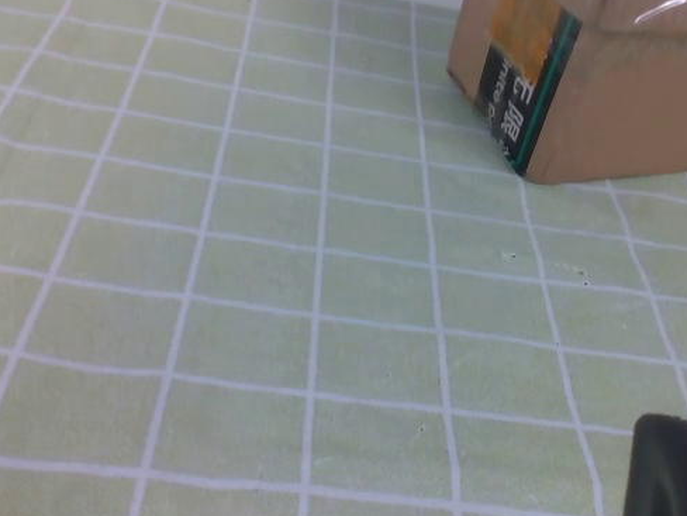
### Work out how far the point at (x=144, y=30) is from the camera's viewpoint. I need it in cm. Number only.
46.6

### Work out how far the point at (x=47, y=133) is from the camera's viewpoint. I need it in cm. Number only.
38.0

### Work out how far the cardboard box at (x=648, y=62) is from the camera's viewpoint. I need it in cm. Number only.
38.2

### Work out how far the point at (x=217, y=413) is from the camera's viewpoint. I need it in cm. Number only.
27.5

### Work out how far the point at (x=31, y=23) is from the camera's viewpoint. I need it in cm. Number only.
45.2

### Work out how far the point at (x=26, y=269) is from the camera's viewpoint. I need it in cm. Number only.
31.2

